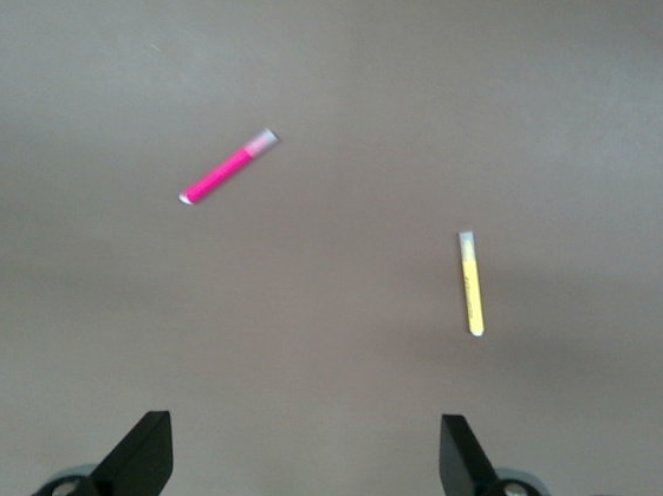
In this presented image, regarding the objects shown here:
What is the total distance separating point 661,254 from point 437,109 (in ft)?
1.078

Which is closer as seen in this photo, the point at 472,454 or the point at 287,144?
the point at 472,454

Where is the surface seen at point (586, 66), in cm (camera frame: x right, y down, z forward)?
(28.5, -20.3, 50.5)

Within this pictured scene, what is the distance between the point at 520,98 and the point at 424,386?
0.373 meters

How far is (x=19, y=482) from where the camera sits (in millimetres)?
651

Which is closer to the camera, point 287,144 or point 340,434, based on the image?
point 287,144

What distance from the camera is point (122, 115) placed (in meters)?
0.536

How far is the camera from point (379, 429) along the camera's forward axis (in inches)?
24.06

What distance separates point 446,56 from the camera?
1.669ft

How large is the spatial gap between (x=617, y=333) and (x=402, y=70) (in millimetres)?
424

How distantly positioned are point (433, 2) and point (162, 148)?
0.346 metres

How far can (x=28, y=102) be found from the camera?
53.7cm

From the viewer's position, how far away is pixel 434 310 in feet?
1.876

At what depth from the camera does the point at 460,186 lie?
0.538 meters

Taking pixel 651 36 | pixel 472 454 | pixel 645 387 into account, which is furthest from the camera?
pixel 645 387

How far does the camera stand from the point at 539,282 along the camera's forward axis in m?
0.559

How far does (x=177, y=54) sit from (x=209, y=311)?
30.5 cm

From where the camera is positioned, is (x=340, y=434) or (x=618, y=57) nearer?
(x=618, y=57)

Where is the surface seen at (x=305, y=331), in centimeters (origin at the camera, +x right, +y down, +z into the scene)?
(-3.3, 10.7, 58.5)

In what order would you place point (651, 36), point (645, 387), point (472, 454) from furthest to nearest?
point (645, 387), point (651, 36), point (472, 454)

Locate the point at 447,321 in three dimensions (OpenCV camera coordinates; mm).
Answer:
(147, 94, 575)

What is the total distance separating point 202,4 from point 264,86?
0.356ft

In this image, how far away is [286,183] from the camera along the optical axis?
0.546 m
